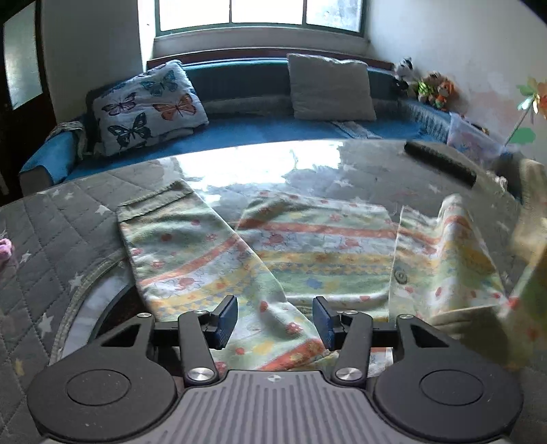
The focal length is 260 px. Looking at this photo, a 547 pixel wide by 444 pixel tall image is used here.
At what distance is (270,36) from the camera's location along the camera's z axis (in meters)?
1.791

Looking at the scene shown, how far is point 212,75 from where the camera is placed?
1.354 meters

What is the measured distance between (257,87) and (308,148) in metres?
1.373

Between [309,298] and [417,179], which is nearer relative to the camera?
[309,298]

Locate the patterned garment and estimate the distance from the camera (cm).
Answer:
(318,246), 25.0 cm

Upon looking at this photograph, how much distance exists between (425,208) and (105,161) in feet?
4.661

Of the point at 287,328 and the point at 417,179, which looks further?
the point at 417,179

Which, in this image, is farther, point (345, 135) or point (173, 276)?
point (345, 135)

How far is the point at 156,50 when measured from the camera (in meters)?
1.587

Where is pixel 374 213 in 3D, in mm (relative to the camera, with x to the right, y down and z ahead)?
(121, -32, 296)

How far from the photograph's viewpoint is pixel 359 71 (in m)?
1.438

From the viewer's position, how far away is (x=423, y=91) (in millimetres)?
1447

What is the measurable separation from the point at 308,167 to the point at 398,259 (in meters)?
0.201

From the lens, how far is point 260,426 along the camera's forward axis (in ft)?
0.141

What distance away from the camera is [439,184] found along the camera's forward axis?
1.198 feet

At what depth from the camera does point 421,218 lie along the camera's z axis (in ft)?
0.966

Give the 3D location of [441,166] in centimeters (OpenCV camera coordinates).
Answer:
(32.6, -14.4, 41.0)

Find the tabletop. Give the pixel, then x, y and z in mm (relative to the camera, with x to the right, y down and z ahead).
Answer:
(62, 232), at (-294, -9, 257)

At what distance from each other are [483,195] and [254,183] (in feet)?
1.392
